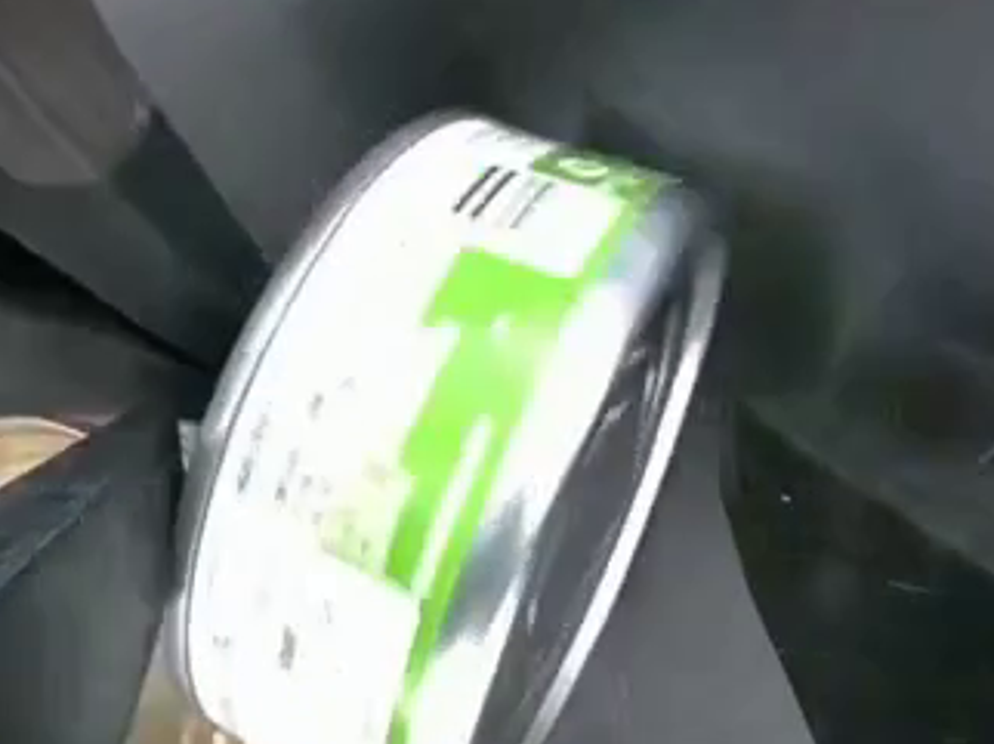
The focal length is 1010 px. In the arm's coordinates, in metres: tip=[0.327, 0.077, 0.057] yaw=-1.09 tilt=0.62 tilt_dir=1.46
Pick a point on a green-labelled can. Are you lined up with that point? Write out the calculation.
Green-labelled can: pixel (449, 476)
Spot straight below the gripper: (478, 456)
Gap right in the picture ≈ 0.001 m
Gap up in the picture ≈ 0.000 m
Picture right, in the arm's axes = (cos(yaw), sin(yaw)) = (cos(-1.09), sin(-1.09)) = (0.462, -0.887)
Picture up, in the arm's axes = (-sin(yaw), cos(yaw)) = (0.887, 0.462)
Move = gap right * picture right + gap up * picture up = 0.001 * (0.462, -0.887) + 0.000 * (0.887, 0.462) = (0.000, -0.001) m
New position = tip + move = (0.327, 0.077) + (0.000, -0.001) = (0.327, 0.076) m
Length of the move = sqrt(0.000^2 + (-0.001)^2) = 0.001 m
Lined up (within 0.02 m)? 0.001 < 0.02, so yes
